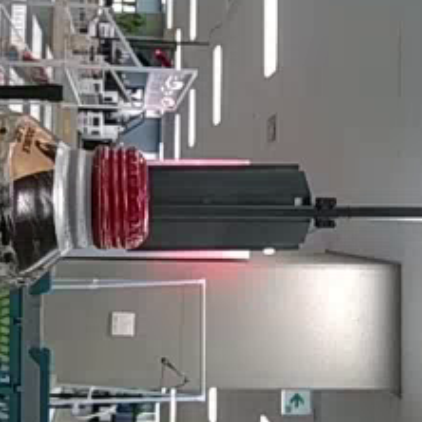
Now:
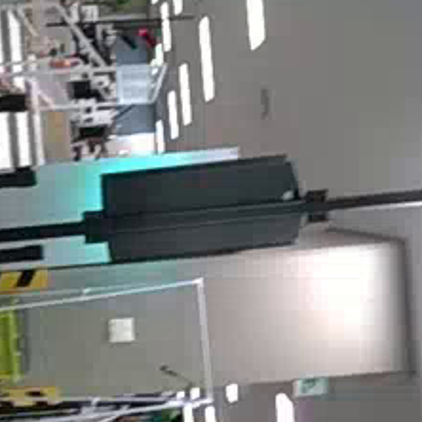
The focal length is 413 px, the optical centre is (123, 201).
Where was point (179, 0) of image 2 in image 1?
[194, 28]
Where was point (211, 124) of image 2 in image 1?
[214, 147]
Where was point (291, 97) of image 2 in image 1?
[299, 125]
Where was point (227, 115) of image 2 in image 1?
[232, 138]
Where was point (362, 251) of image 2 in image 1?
[357, 271]
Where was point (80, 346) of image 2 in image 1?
[82, 336]
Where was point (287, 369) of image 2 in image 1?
[280, 378]
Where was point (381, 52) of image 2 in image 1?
[388, 87]
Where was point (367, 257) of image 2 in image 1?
[362, 276]
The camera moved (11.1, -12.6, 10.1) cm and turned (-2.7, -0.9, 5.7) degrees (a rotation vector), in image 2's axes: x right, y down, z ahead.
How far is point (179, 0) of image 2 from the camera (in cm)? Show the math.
In image 1: (194, 28)
Lens distortion: small
Without the rotation = (194, 28) rotated by (2.7, 0.9, -5.7) degrees = (183, -3)
Parallax in x = 183 − 179 = 4 px, too small to triangulate
Estimated depth ≈ 736.3 cm
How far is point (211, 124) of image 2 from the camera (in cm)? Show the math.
In image 1: (214, 147)
Lens distortion: small
Without the rotation = (214, 147) rotated by (2.7, 0.9, -5.7) degrees = (215, 118)
Parallax in y = 118 − 124 = -6 px, too small to triangulate
Estimated depth ≈ 616.7 cm
